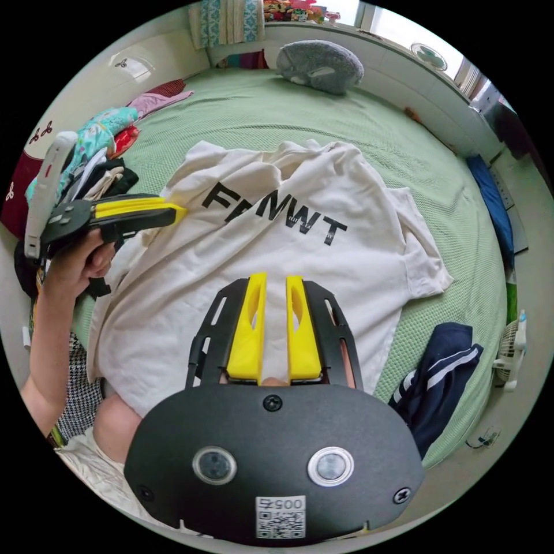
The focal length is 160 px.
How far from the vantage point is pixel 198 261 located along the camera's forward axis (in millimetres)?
218

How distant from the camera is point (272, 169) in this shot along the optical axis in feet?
0.655

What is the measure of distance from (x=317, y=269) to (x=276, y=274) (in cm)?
5.6

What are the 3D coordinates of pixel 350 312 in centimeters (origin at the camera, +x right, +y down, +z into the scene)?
(9.4, 4.4, 19.7)

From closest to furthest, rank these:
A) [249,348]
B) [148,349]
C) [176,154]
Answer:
[249,348]
[148,349]
[176,154]

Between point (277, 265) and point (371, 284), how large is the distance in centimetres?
13.3

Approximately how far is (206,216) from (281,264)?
0.133 m

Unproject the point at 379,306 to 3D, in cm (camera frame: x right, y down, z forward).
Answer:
(13.8, 3.8, 19.4)

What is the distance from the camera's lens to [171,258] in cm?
21.7

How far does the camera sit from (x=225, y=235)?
0.221m

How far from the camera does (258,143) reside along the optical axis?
25.4 cm

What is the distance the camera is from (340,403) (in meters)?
0.043

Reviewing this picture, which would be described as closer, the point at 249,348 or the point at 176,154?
the point at 249,348

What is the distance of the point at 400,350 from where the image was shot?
186 millimetres

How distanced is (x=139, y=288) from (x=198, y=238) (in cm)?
13.1

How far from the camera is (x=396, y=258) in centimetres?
20.9

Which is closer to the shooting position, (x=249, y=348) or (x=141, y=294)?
(x=249, y=348)

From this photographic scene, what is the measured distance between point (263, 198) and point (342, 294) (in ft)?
0.577

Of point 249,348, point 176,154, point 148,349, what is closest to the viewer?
point 249,348

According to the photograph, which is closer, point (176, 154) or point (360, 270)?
point (360, 270)

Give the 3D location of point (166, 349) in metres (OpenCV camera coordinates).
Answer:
(-0.168, 0.105, 0.194)

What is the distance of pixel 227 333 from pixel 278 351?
0.139 m

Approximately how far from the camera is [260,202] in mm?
217
